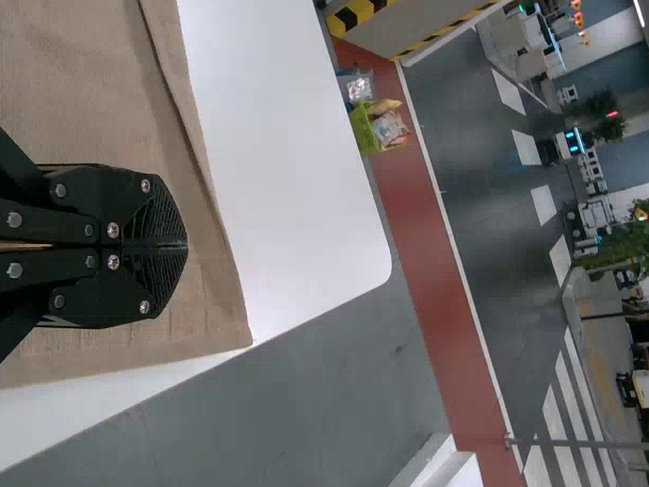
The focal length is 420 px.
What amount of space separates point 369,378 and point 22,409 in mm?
1725

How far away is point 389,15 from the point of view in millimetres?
2312

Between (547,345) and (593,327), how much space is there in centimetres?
304.4

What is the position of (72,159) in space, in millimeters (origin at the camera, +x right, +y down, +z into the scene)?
(-154, -52, 256)

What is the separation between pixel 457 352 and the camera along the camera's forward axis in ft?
8.646

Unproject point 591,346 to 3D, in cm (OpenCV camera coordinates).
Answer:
(412.7, 160.2, 639.9)

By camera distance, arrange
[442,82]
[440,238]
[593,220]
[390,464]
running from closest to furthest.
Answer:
[390,464] → [440,238] → [442,82] → [593,220]

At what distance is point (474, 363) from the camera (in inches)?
110.51

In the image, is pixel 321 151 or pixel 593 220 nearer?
pixel 321 151

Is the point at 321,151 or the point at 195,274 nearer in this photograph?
the point at 195,274

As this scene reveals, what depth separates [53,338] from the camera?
223 mm

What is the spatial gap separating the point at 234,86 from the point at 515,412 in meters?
3.508

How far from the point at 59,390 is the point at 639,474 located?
8.528 meters

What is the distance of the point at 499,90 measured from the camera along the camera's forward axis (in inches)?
236.90

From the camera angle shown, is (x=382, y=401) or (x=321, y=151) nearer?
(x=321, y=151)

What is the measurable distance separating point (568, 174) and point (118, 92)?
38.128 feet

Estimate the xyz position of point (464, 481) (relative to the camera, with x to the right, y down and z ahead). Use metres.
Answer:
(0.611, 1.045, 1.819)

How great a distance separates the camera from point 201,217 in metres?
0.316

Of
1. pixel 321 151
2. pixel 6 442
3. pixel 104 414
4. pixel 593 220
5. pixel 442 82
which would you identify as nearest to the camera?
pixel 6 442

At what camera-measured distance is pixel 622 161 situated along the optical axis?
12.282 meters

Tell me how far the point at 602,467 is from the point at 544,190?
408.1cm

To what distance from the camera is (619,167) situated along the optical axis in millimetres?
12371

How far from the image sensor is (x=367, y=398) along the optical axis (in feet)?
5.834
